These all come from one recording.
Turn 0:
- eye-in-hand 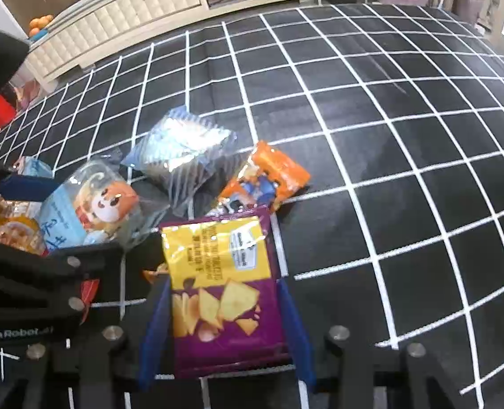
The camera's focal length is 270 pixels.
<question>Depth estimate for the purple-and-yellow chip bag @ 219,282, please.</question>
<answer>11.3 cm.</answer>
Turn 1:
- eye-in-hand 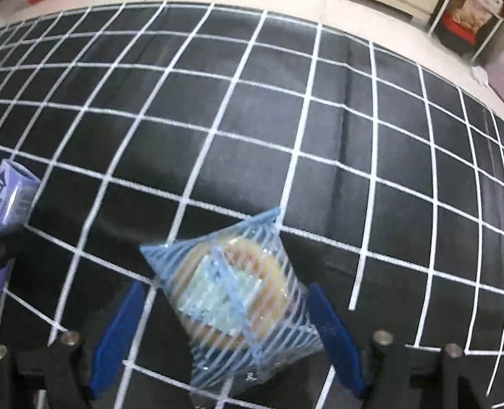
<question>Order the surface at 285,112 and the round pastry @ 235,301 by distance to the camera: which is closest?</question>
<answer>The round pastry @ 235,301.</answer>
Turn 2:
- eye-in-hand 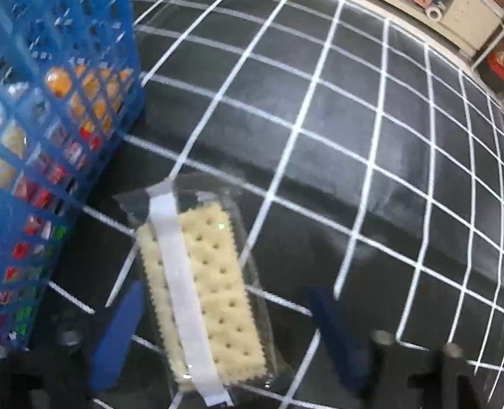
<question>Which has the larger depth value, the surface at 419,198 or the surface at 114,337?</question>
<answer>The surface at 419,198.</answer>
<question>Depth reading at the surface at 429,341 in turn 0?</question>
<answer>11.1 cm.</answer>
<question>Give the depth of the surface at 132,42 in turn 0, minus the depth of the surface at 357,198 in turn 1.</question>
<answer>108.4 cm.</answer>
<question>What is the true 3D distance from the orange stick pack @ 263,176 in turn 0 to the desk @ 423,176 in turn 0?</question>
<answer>11.1 cm.</answer>
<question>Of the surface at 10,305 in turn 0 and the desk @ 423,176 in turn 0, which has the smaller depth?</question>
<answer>The surface at 10,305 in turn 0.</answer>
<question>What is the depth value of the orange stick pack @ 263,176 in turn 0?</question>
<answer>15.2 cm.</answer>
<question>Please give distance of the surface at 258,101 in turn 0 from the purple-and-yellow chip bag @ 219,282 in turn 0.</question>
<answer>15.8 cm.</answer>
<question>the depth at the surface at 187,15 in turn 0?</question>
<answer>118.7 cm.</answer>
